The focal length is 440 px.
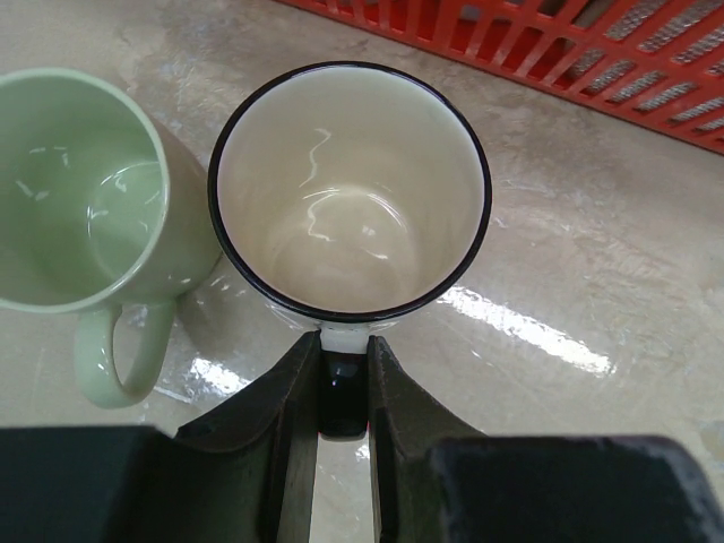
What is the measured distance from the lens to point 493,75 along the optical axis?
252 millimetres

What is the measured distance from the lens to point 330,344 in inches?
5.26

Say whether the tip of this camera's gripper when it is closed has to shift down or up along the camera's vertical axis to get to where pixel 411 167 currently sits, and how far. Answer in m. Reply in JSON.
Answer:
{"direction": "up", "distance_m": 0.067}

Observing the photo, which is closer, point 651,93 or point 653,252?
point 651,93

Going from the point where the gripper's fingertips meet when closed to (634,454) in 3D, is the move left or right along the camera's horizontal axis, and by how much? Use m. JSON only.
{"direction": "right", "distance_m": 0.028}

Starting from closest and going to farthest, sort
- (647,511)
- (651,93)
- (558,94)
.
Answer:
(647,511)
(651,93)
(558,94)

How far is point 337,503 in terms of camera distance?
237 mm

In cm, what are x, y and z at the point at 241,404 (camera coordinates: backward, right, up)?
(-8.9, -2.6, -2.6)

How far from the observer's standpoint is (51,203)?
0.212 metres

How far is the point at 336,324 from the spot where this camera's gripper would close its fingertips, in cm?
1.9

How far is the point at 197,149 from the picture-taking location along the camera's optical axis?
0.247m

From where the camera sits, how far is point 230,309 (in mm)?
242

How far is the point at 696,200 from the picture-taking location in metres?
0.250

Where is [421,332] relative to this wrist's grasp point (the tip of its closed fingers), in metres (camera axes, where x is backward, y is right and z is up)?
(-0.095, 0.037, -0.007)

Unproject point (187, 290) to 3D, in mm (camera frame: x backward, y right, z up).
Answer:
(-232, -96, -8)

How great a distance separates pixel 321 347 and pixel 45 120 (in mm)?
151

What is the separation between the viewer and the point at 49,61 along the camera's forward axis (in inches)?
9.77

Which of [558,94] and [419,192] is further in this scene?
[558,94]

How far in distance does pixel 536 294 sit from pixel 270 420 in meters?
0.200

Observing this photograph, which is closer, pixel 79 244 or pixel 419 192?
pixel 419 192

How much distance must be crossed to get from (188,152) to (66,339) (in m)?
0.134

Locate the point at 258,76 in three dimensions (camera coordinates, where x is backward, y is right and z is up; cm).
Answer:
(-25.0, -6.3, 11.3)

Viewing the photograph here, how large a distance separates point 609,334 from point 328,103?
196 mm

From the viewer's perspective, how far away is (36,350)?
238 millimetres

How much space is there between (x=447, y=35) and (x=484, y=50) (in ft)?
0.068

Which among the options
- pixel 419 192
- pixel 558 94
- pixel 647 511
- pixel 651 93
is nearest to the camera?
pixel 647 511

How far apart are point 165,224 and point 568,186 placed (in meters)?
0.210
